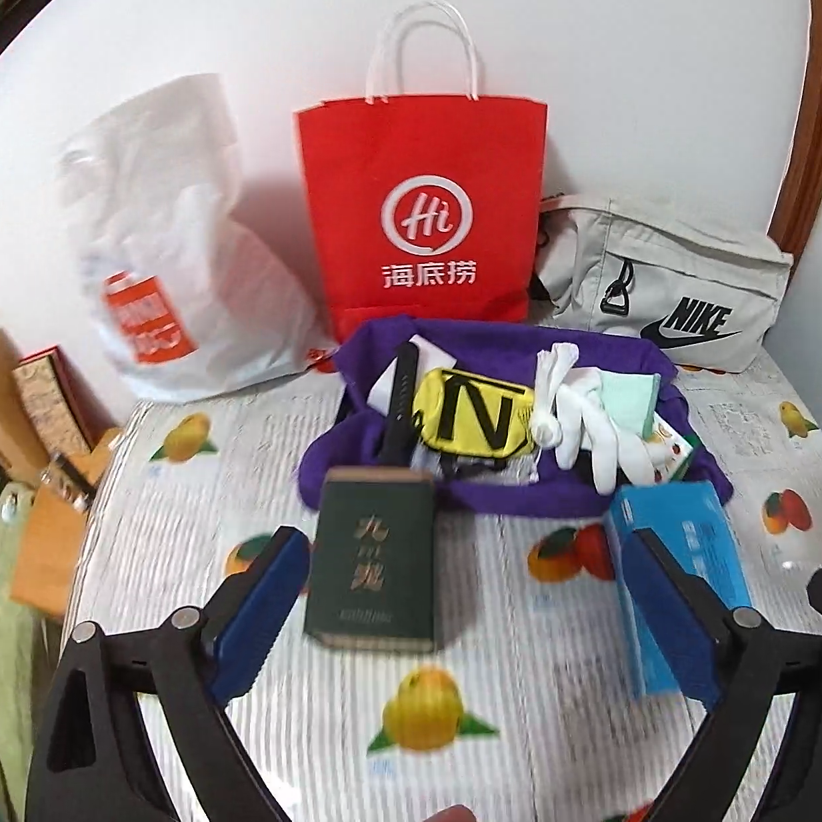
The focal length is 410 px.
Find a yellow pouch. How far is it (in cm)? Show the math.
Pixel: (475, 419)
Edges: (413, 409), (530, 418)
Size in pixels = √((530 − 413)² + (418 − 409)²) = 117 px
Physical size ≈ 10.1 cm
Depth = focal length × physical size ÷ size in pixels = 410 × 10.1 ÷ 117 = 35.4 cm
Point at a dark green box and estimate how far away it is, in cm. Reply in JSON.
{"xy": [374, 559], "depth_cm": 23.6}
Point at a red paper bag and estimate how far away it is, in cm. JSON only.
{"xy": [423, 216], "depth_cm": 35.5}
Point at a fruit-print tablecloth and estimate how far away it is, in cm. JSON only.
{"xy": [512, 696], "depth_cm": 23.3}
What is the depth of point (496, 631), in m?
0.266
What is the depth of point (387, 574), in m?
0.230
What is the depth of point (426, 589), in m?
0.228
